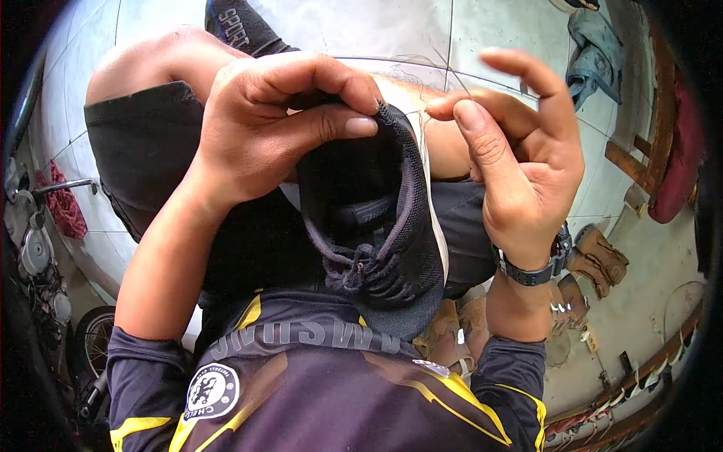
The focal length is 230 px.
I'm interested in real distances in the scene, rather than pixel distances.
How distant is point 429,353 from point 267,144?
2.023ft

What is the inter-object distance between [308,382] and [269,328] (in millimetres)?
79

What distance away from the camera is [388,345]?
22.7 centimetres

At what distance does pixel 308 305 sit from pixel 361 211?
0.137 meters

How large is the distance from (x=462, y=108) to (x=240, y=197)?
142 mm

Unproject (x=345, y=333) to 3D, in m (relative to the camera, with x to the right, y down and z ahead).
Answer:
(-0.015, 0.119, 0.224)

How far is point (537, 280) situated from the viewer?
14.3 cm

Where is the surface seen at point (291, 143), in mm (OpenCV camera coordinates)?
(-37, -41, 118)

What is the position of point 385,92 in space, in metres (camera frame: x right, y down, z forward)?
(0.026, -0.129, 0.209)

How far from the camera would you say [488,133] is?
107 mm

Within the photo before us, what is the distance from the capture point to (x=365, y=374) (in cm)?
16.1

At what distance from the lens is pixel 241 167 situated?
0.380 feet

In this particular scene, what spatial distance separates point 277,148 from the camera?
11.5 centimetres

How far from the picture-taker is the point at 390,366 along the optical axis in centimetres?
17.1

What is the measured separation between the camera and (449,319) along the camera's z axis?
0.518 m

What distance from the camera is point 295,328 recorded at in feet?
0.695
